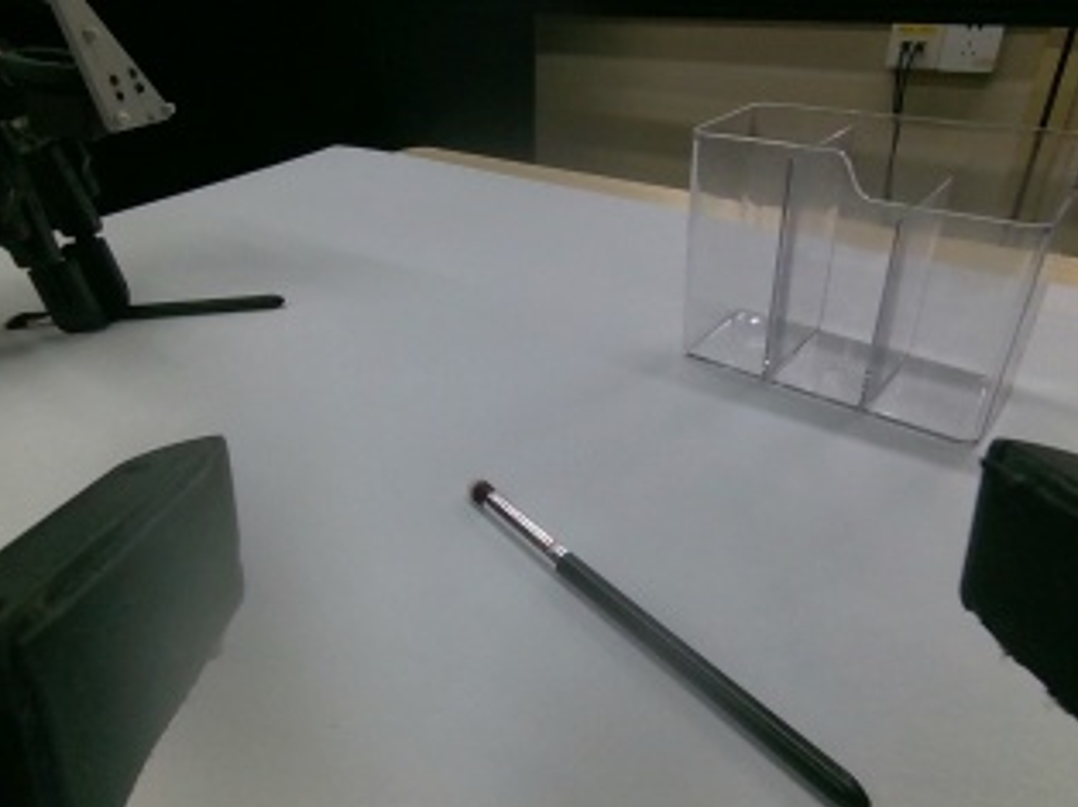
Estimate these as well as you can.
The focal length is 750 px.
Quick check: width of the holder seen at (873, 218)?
My estimate is 12.8 centimeters.
